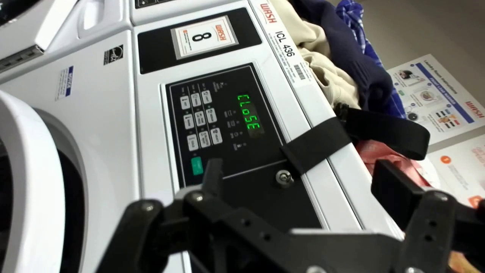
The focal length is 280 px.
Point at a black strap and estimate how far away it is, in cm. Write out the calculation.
Pixel: (318, 144)
Opposite edges: (307, 131), (325, 159)
Size in the image = sqrt((325 - 307)**2 + (159 - 131)**2) = 33 px
Real size ~ 3.9 cm
Distance = focal length * real size / size in the image = 280 * 3.9 / 33 = 33.1 cm
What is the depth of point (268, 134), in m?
0.348
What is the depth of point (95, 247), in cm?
30.5
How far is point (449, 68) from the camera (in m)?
1.366
